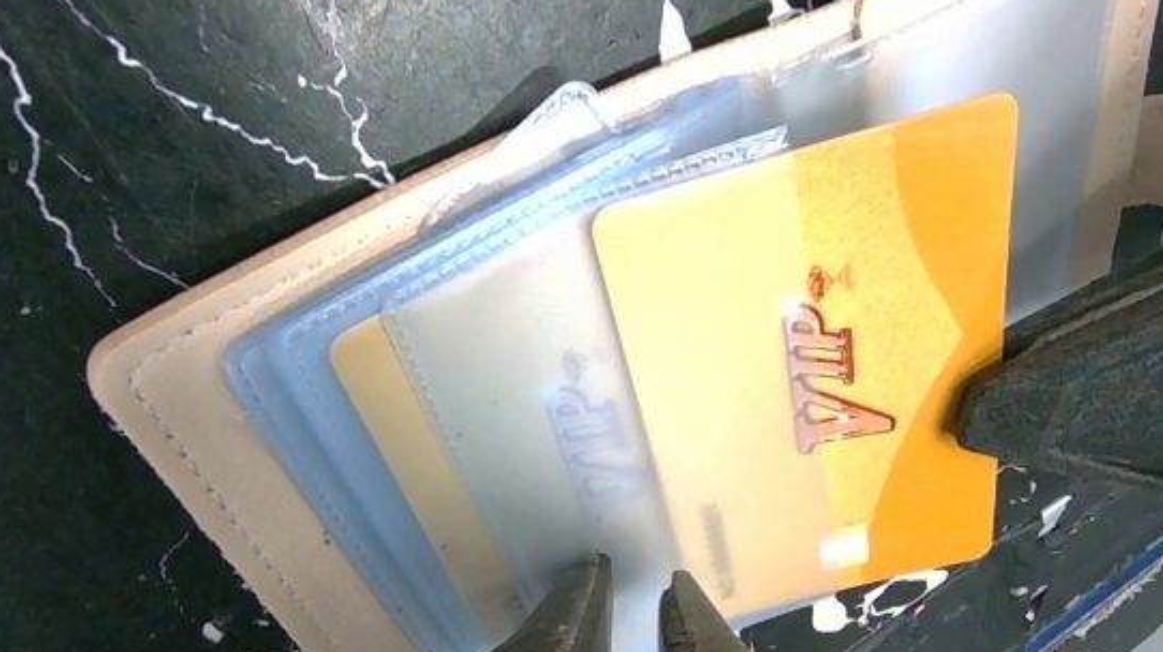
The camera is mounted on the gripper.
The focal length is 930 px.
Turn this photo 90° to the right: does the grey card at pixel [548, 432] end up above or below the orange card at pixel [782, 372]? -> above
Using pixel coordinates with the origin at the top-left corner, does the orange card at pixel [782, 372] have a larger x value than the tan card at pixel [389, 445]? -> yes
